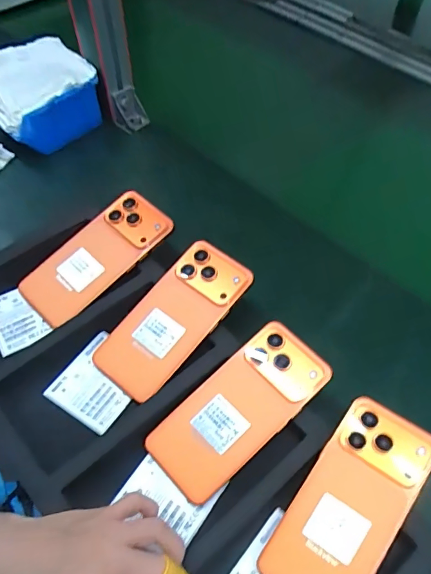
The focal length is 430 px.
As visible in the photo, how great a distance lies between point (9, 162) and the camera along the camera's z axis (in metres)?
0.583

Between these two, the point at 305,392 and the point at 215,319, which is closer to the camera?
the point at 305,392

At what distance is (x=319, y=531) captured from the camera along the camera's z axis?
304 millimetres

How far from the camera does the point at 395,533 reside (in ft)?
0.985

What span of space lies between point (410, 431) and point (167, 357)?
8.61 inches

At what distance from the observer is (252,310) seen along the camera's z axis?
17.53 inches

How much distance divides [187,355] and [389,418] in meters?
0.184

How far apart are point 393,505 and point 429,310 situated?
0.739 feet

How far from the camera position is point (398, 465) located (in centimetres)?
31.7

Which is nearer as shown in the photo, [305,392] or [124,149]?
[305,392]

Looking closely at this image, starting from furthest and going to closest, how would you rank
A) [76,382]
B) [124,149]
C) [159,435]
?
1. [124,149]
2. [76,382]
3. [159,435]

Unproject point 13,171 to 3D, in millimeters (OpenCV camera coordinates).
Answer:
(-255, -136, 581)

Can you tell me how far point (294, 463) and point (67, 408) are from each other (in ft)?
0.685

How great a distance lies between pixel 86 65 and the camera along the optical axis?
1.941ft

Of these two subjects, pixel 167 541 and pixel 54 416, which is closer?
pixel 167 541

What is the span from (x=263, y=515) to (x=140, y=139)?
1.687 ft

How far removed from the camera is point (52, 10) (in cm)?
81.7

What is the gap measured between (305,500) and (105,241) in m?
0.320

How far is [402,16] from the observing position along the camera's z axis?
1160 mm

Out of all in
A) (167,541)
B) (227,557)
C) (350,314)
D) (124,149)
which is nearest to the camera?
(167,541)

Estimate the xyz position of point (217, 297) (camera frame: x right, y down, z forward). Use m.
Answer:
(0.003, 0.016, 0.416)

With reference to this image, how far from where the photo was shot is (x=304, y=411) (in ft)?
1.174

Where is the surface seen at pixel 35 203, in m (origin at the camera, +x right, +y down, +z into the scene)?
(-0.222, -0.094, 0.561)
